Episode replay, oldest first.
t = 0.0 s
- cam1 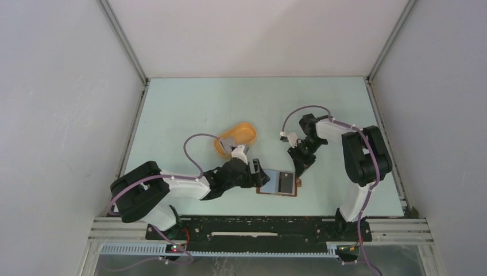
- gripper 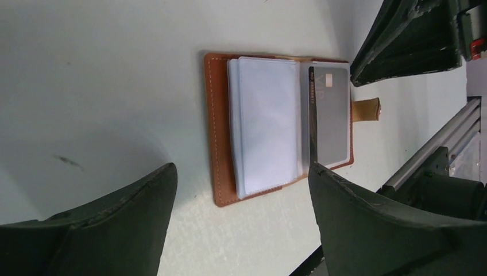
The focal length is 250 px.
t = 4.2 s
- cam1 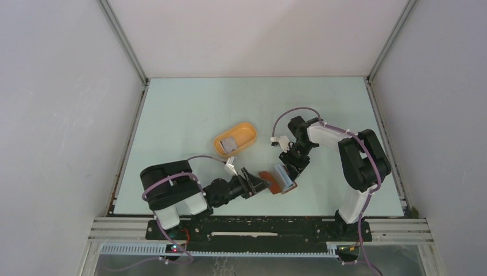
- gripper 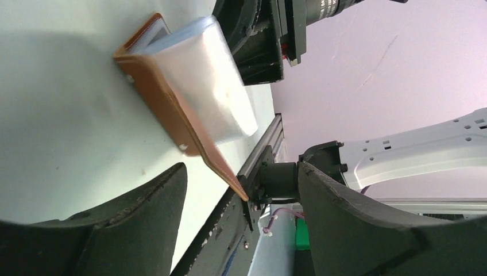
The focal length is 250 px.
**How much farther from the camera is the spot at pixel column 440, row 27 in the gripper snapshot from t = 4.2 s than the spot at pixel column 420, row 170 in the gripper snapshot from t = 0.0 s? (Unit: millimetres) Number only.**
195

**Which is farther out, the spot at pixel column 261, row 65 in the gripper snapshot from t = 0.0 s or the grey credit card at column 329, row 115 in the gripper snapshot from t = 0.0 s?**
grey credit card at column 329, row 115 in the gripper snapshot from t = 0.0 s

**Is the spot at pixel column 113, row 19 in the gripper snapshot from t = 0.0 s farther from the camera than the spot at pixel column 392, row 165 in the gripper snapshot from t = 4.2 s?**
No.

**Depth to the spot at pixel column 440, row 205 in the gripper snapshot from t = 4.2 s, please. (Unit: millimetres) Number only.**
666

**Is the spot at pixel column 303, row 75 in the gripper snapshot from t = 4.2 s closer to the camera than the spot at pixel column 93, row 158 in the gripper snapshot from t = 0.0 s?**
No.

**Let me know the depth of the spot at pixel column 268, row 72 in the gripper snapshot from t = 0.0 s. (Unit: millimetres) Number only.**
175

